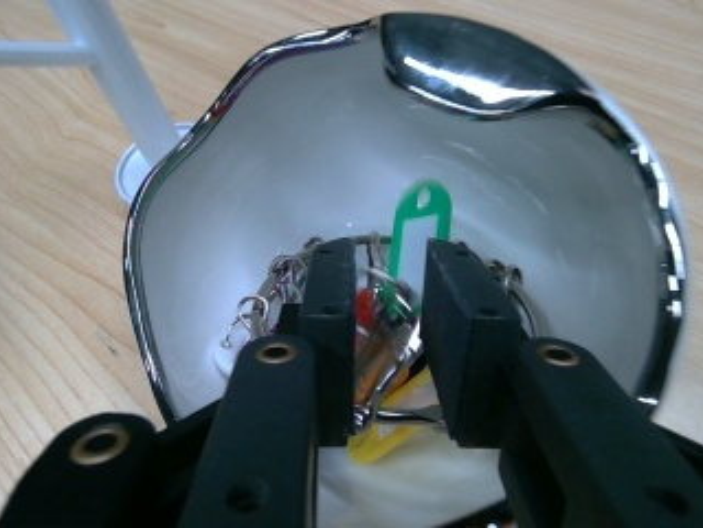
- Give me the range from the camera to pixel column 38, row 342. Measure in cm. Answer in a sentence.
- Pixel column 38, row 342 appears at a camera distance of 21.1 cm.
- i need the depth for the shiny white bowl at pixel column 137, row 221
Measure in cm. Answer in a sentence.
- From the lens, the shiny white bowl at pixel column 137, row 221 is about 12.6 cm away.
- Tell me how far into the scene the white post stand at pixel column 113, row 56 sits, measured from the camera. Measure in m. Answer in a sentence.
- Along the camera's viewing axis, the white post stand at pixel column 113, row 56 is 0.178 m out.
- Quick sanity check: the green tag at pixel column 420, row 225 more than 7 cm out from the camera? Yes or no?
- yes
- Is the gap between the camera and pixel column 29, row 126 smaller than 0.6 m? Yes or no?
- yes
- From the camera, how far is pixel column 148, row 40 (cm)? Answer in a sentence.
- Pixel column 148, row 40 appears at a camera distance of 32.0 cm.
